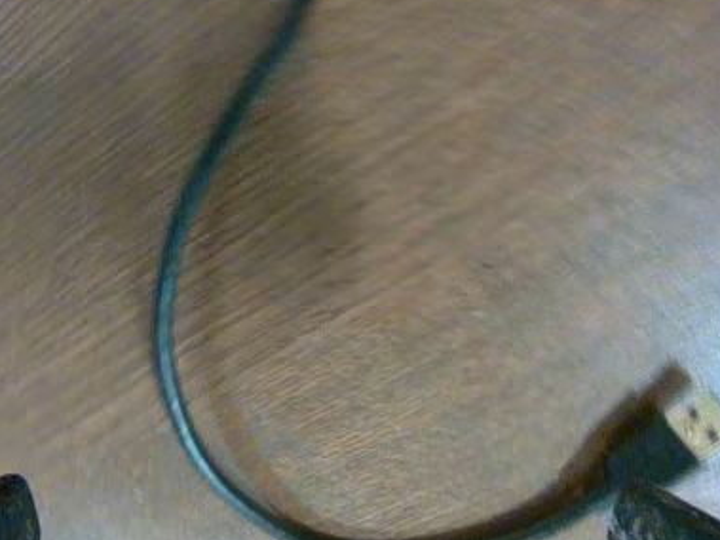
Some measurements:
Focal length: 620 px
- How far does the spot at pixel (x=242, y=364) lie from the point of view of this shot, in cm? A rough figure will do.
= 18
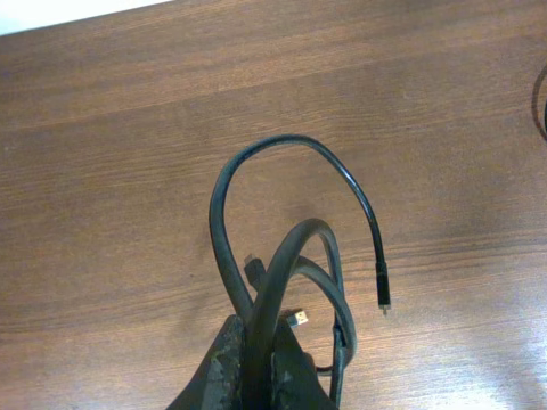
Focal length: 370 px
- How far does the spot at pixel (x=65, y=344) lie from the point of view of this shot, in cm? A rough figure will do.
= 45
